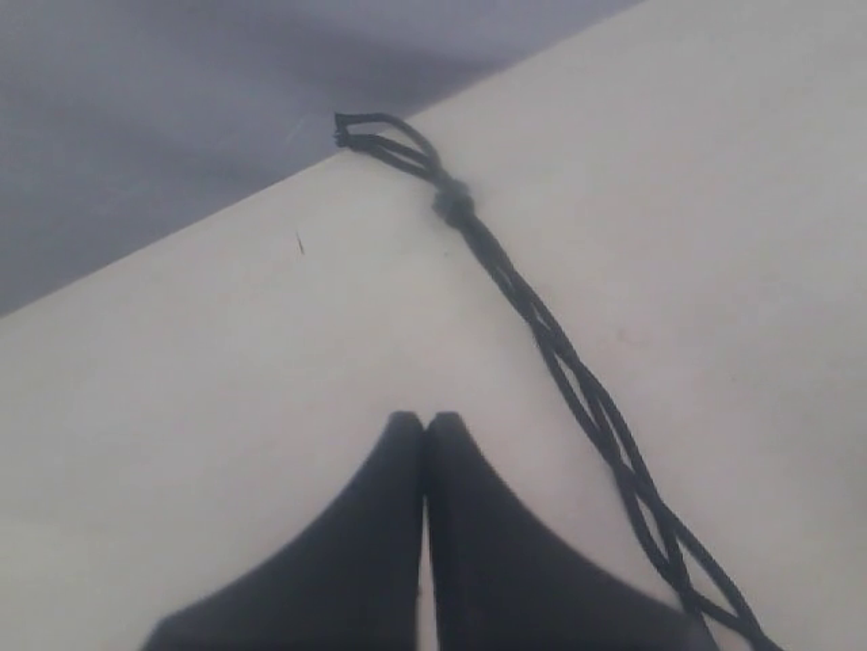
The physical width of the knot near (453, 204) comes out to 3.3 centimeters.
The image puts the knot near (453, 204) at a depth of 52.5 centimeters.
